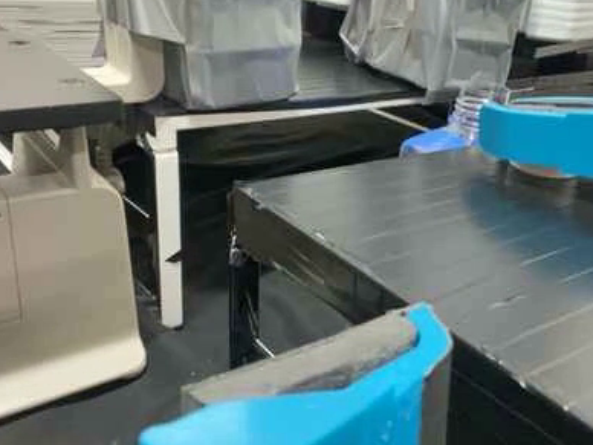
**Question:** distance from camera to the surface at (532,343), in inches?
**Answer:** It's 8.1 inches away.

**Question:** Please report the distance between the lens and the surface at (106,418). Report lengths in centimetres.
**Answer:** Its depth is about 38.6 centimetres.

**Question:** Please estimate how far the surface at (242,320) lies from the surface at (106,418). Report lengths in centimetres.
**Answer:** Around 10.8 centimetres, point to point.

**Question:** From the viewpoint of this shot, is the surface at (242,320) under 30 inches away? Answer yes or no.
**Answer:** Yes.

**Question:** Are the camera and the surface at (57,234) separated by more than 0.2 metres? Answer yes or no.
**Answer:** Yes.

